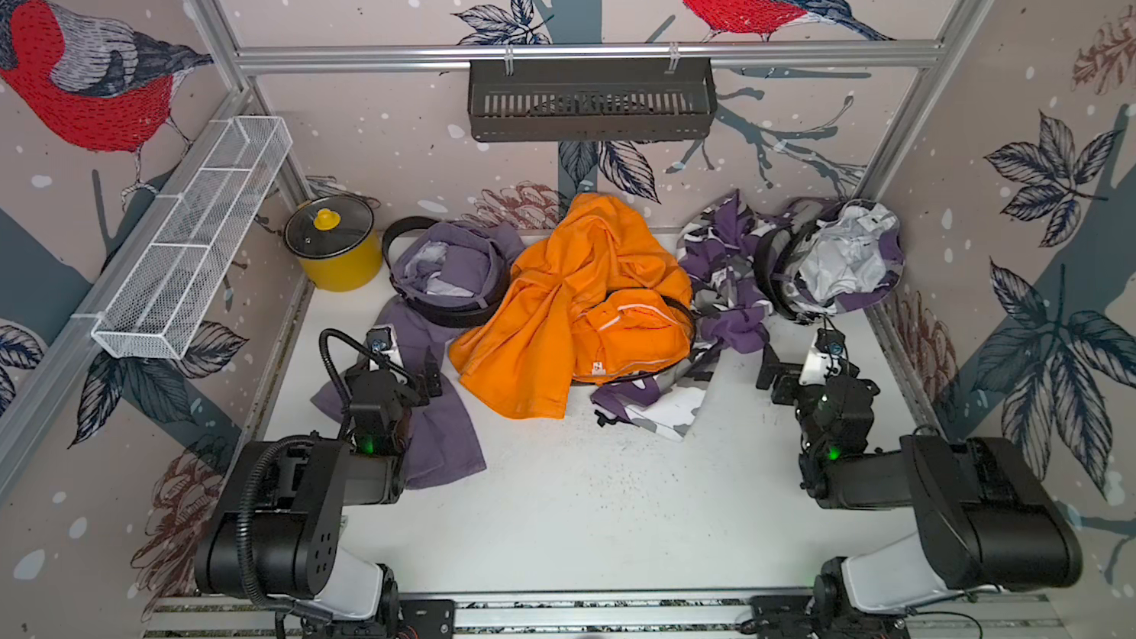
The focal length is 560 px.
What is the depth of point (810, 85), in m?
1.020
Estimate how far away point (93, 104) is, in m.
0.702
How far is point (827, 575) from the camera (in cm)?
68.6
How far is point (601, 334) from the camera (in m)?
1.037
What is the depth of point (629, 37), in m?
0.957
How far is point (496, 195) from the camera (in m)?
1.204
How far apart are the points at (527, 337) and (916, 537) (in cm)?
63.7
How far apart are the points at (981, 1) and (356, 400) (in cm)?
109.6
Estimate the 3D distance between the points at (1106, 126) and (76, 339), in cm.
119.5
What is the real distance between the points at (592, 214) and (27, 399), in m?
0.848
